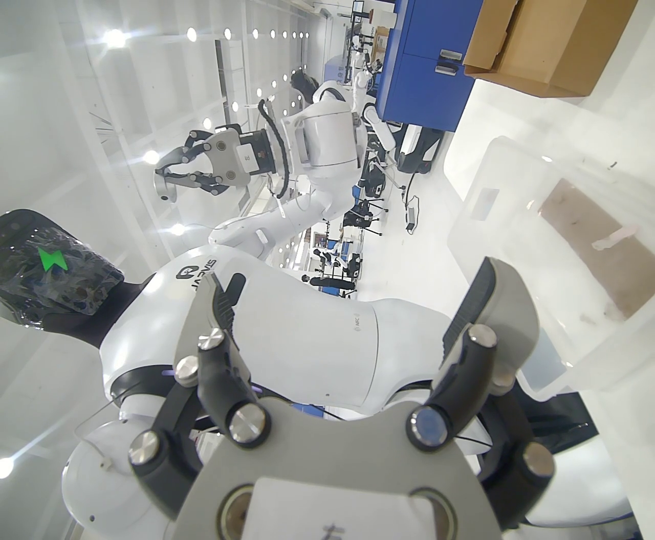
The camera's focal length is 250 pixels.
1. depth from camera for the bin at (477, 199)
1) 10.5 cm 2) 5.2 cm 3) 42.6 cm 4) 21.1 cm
3
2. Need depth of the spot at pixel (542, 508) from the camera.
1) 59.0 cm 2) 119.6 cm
1
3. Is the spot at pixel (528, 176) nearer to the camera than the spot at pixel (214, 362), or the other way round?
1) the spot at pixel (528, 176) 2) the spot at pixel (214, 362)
2
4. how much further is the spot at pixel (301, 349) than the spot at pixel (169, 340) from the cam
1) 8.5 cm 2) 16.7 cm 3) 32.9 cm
1
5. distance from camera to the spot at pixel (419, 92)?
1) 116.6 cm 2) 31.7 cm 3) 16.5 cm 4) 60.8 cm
1
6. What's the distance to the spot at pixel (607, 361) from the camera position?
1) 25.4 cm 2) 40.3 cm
1
